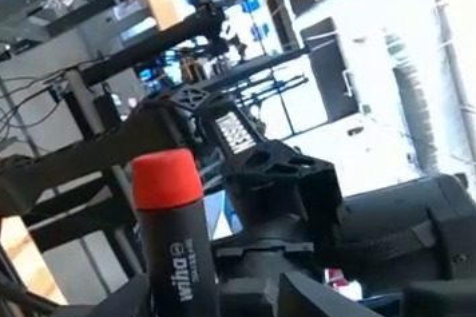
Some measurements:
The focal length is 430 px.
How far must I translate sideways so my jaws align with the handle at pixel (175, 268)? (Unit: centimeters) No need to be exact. left: 1 cm
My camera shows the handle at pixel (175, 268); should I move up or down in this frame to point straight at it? up
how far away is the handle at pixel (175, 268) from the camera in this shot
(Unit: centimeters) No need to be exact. 10 cm
